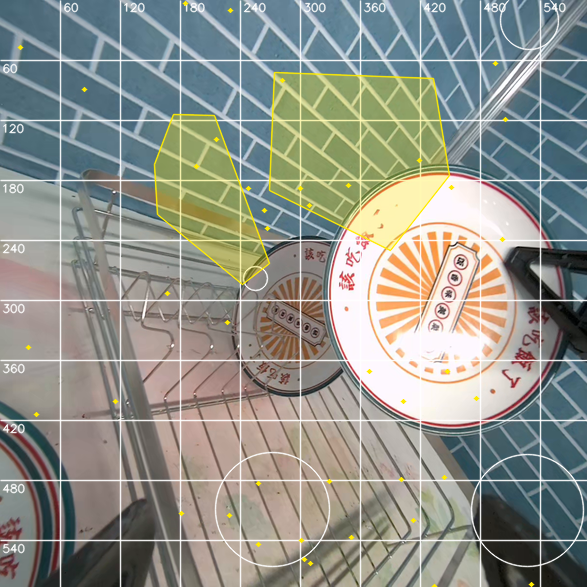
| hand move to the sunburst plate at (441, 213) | 9.5 centimetres right; 4.6 centimetres up; 17.9 centimetres forward |
